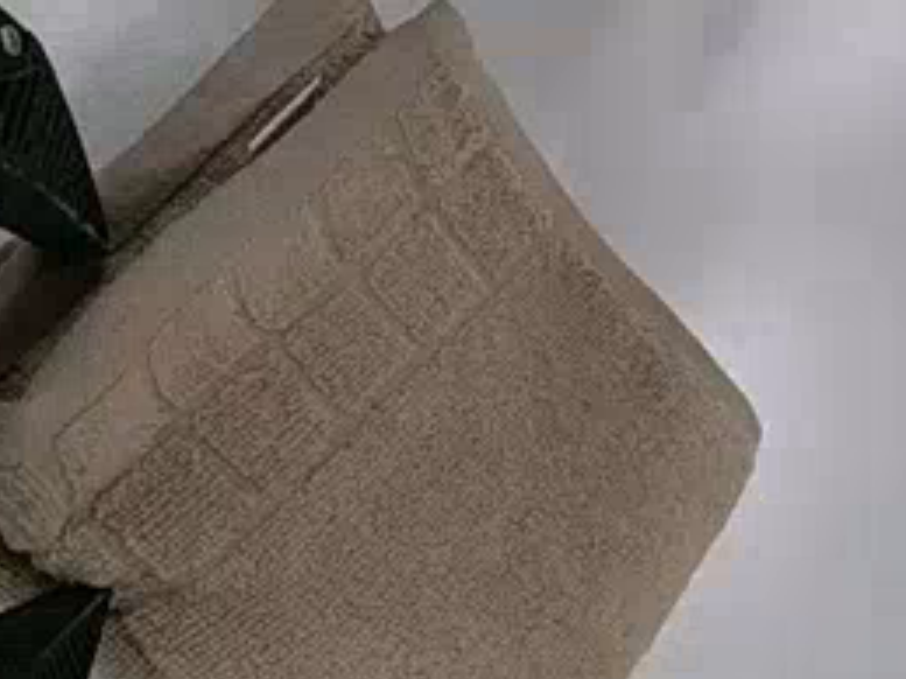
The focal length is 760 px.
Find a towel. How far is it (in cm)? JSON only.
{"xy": [351, 425], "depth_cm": 19.8}
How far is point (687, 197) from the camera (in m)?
0.30
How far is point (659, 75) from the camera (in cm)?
30.4
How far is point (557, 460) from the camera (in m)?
0.22
